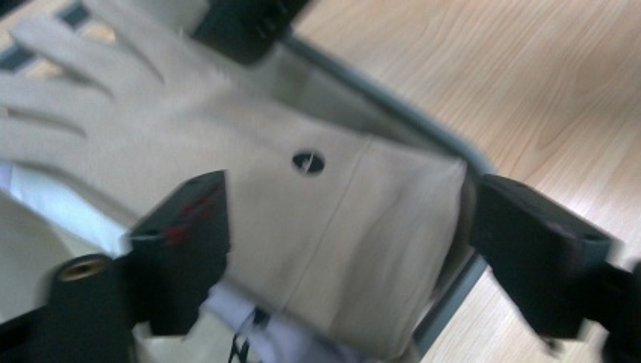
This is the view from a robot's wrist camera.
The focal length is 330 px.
How long would a straight line from the spot at pixel (408, 185) to the small black button near (307, 161) be? Answer: 1.8 inches
Is the spot at pixel (421, 159) in front of the spot at pixel (508, 74), as seen from the camera? Answer yes or no. Answer: Yes
Who is nearer to the camera, the spot at pixel (27, 245) or the spot at pixel (157, 114)? Answer: The spot at pixel (157, 114)
How far back from the lens is the small black button near (307, 161)? Answer: 5.8 inches
Let me know the depth of the spot at pixel (47, 35). Answer: 6.1 inches
